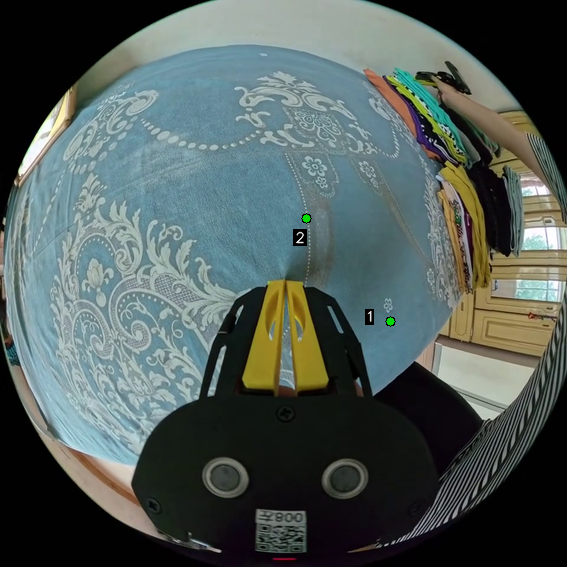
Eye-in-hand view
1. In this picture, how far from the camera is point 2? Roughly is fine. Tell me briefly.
Somewhere near 29 cm.
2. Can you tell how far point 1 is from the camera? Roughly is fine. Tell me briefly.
Maybe 36 cm.
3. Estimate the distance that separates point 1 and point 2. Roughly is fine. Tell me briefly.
Approximately 31 cm.
